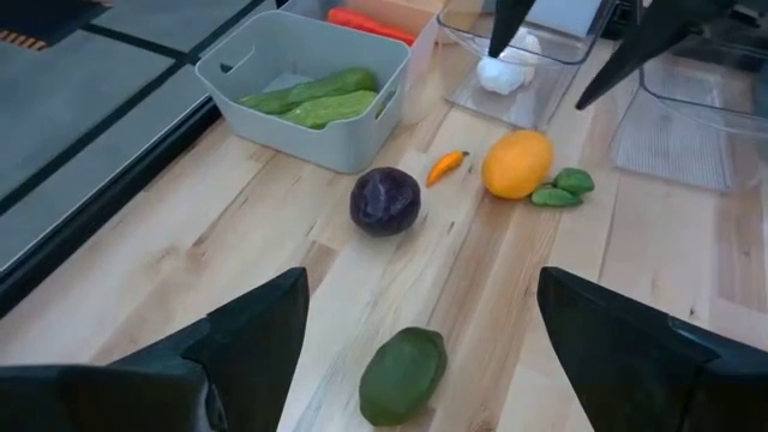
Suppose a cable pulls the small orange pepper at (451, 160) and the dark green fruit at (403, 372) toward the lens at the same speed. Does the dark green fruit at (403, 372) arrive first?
yes
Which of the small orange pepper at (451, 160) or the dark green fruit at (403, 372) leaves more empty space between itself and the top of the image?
the dark green fruit
